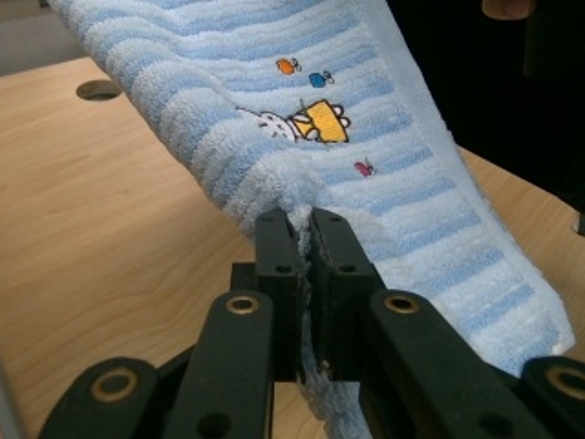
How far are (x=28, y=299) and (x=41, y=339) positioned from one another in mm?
32

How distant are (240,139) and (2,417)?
4.43 inches

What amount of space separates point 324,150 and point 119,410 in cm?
13.9

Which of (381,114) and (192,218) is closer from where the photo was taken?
(381,114)

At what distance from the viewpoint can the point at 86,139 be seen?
0.36 metres

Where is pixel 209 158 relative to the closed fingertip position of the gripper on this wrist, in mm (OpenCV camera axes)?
(-25, -26, 7)

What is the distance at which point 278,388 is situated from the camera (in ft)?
0.74

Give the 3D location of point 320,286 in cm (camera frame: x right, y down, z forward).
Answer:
(0.6, 1.4, 8.6)

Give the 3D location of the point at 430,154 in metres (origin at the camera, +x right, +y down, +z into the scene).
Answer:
(0.062, -0.029, 0.186)

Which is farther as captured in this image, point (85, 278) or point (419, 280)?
point (85, 278)

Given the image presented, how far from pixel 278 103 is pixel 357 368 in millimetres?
126

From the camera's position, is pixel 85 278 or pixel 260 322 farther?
pixel 85 278

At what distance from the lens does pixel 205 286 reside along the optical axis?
0.871ft

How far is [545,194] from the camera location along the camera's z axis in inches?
15.80

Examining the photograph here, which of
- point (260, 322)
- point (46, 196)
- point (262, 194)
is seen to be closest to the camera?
point (260, 322)

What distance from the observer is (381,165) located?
0.18 m

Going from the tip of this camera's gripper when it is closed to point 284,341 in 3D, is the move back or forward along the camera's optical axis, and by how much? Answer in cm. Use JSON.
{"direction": "back", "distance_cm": 3.4}

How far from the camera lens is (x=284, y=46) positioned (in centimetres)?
18.8

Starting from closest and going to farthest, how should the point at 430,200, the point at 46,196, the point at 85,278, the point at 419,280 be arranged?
the point at 419,280, the point at 430,200, the point at 85,278, the point at 46,196

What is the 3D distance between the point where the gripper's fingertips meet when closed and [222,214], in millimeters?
207

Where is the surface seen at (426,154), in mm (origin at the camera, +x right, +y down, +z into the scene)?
(60, -29, 185)

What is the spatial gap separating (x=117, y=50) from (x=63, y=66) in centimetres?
38.7

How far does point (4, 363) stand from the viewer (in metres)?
0.21

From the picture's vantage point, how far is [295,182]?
4.61 inches

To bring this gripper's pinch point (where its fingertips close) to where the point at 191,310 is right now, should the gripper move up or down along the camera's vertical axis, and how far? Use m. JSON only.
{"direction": "down", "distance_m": 0.051}

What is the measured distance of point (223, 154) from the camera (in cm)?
11.7

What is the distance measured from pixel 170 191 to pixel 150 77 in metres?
0.20
